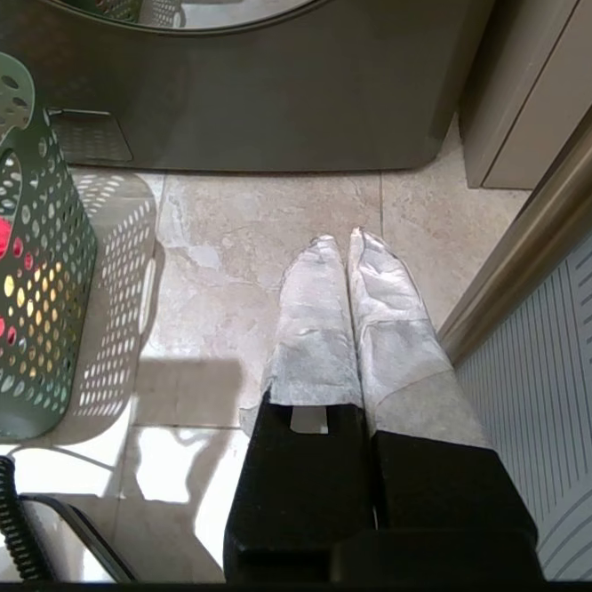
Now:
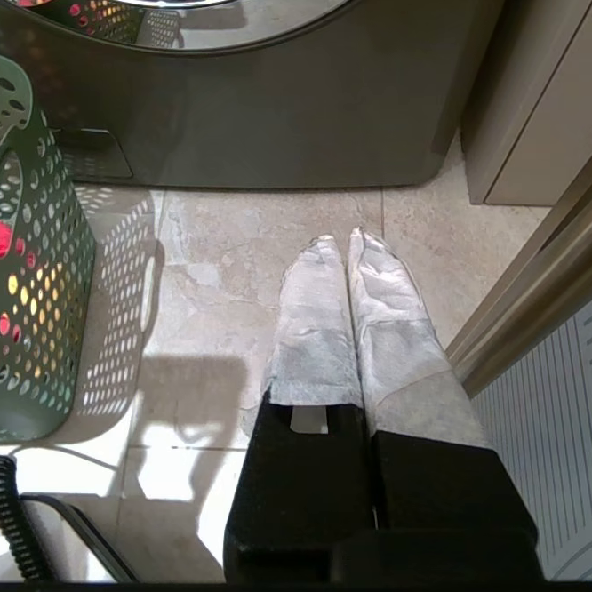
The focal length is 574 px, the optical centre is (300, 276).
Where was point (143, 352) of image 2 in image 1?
[140, 354]
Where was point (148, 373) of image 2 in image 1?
[144, 375]
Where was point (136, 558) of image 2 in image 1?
[135, 558]
